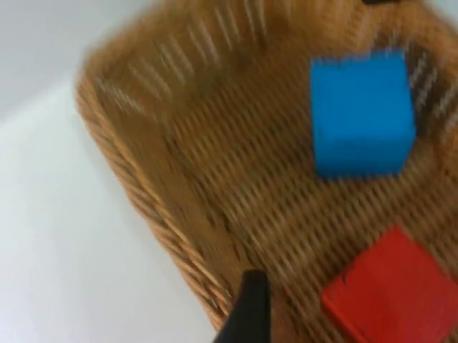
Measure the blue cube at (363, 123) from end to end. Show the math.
Physical size ≈ 7.2 cm
Endpoints: (357, 59), (368, 176)
Size in the image = √((368 − 357)² + (176 − 59)²) = 118 px
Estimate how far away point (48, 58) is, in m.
0.344
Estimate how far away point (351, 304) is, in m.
0.207
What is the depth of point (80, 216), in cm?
32.2
